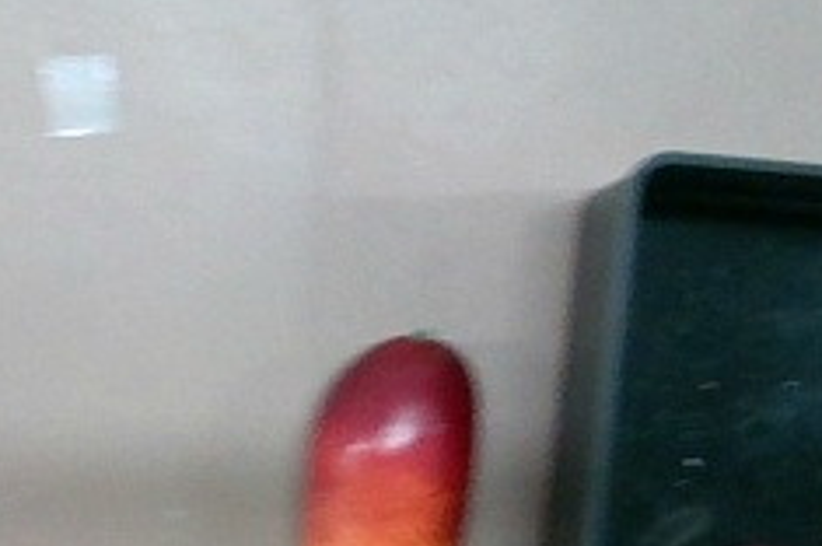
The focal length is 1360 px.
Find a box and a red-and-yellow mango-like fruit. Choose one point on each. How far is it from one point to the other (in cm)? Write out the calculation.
Box: pixel (816, 365), depth ~ 54.6 cm
Red-and-yellow mango-like fruit: pixel (397, 425), depth ~ 49.1 cm
Offset across the image ~ 17.7 cm
Depth offset = 54.6 - 49.1 = 5.5 cm
Total distance = sqrt(offset across the image**2 + depth offset**2) = sqrt(17.7**2 + 5.5**2) = 18.5 cm
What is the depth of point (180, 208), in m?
0.529
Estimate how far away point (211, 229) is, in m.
0.531
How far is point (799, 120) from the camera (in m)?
0.529
